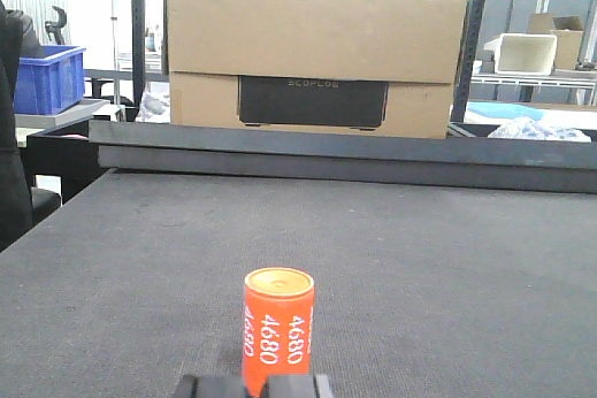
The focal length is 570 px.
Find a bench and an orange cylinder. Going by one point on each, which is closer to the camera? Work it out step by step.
Bench: at (465, 289), depth ≈ 55.8 cm
Orange cylinder: at (280, 328), depth ≈ 34.8 cm
Comparison: 34.8 < 55.8
Closer to the camera: orange cylinder
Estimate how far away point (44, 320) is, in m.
0.47
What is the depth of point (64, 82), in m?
1.59
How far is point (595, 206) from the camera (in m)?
0.86
